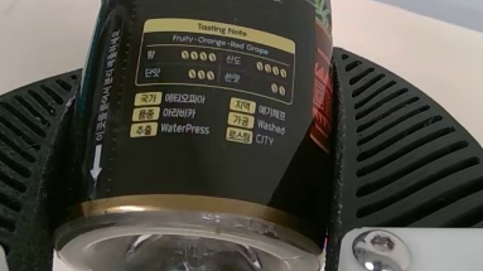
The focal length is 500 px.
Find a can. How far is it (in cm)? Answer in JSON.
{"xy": [202, 170], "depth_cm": 8.6}
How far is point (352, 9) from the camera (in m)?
0.426
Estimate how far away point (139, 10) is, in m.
0.100
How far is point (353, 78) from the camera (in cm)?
10.7
